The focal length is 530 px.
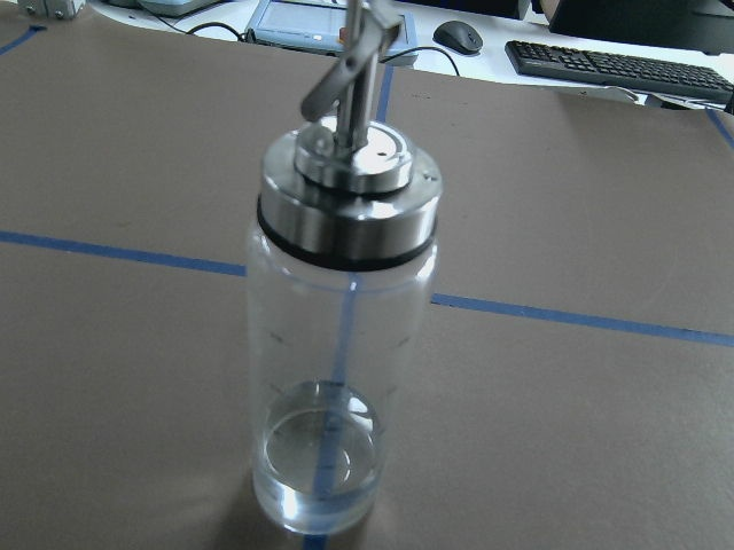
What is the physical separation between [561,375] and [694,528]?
0.100 metres

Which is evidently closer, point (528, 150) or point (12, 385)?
point (12, 385)

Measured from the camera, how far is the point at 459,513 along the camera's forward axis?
251mm

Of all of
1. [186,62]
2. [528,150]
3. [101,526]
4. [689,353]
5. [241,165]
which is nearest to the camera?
[101,526]

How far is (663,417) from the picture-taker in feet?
1.015

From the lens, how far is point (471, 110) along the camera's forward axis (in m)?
0.590

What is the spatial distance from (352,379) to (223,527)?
0.112m

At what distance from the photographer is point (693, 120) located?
650mm

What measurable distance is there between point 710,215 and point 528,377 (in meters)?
0.301

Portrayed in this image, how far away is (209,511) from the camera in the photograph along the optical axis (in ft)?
0.777

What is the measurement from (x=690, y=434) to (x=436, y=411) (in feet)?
0.487

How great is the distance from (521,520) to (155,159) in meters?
0.376

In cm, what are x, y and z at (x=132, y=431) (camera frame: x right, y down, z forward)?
(-11.6, 7.8, 26.0)

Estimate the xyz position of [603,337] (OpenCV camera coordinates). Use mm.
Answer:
(156, 43, 352)

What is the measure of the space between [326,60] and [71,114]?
0.296 meters

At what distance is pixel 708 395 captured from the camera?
0.326 metres

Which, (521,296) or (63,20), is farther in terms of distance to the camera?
(63,20)

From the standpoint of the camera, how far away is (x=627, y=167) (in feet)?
1.764

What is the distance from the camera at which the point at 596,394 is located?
31.5 centimetres

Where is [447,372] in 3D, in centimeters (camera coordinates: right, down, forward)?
(4.7, 5.9, 31.3)

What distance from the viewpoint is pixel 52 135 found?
0.444 metres

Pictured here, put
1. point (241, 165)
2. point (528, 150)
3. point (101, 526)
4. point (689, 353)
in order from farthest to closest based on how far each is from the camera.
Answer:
point (528, 150)
point (241, 165)
point (689, 353)
point (101, 526)

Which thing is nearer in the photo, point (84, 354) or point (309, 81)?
point (84, 354)
